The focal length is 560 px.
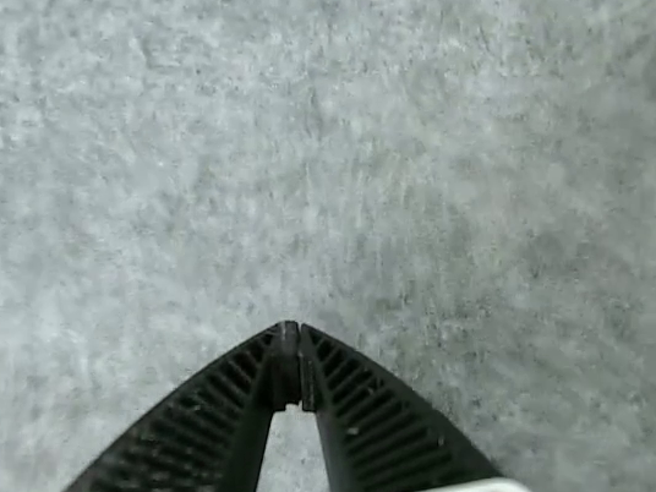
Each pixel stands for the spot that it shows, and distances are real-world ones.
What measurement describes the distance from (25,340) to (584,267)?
15.4 cm

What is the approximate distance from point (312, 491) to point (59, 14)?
0.158 meters

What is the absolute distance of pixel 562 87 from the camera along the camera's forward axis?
15.1 centimetres

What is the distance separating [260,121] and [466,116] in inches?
2.27

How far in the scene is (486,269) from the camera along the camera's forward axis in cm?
14.7

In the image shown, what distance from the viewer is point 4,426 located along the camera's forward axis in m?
0.155

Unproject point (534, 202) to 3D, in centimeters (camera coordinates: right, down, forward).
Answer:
(5.4, -1.1, 14.8)

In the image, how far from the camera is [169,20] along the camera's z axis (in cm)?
16.6

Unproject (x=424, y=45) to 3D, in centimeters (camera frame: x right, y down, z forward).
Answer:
(2.7, -5.6, 15.6)

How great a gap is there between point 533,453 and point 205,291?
95 millimetres

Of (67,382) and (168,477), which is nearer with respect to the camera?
(168,477)

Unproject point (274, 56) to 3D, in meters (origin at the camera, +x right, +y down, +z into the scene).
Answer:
(-0.015, -0.054, 0.161)

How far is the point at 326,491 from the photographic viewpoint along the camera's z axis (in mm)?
144

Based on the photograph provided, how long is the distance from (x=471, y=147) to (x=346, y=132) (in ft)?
0.112

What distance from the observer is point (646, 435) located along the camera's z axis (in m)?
0.138

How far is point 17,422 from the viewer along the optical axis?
0.155 metres

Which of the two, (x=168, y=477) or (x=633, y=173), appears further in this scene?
(x=633, y=173)

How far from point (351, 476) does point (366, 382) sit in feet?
0.078

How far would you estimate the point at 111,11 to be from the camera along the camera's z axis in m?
0.168

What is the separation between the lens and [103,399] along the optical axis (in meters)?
0.153
